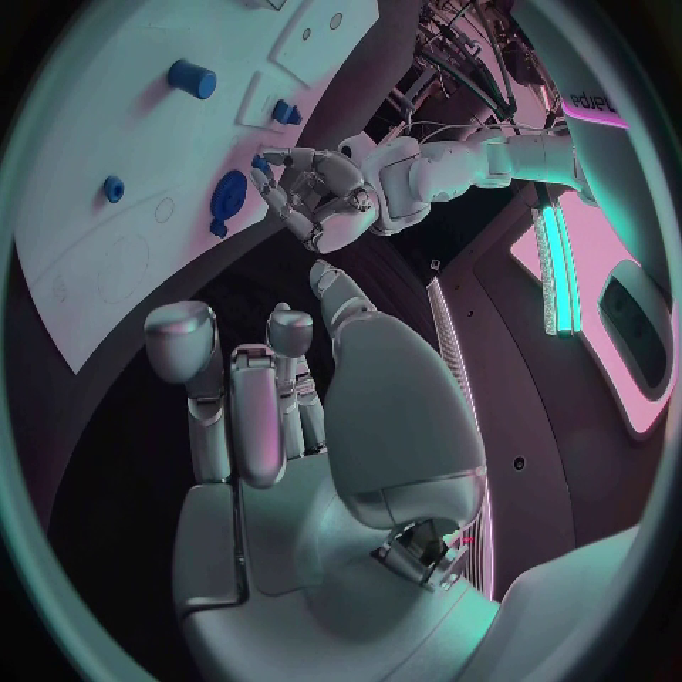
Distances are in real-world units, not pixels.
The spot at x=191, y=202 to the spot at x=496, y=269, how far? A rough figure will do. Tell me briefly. About 2.7 metres apart.
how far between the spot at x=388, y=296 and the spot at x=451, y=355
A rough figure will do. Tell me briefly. I'd say 0.9 metres.
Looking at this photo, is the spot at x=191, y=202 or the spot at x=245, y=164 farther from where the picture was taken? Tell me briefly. The farther one is the spot at x=245, y=164.
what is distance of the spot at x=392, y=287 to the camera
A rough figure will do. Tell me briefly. 1.9 metres, roughly.
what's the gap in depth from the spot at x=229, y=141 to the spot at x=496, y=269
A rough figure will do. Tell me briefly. Looks like 1.6 metres.
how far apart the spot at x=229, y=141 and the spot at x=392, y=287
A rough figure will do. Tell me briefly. About 1.9 metres, straight-line.
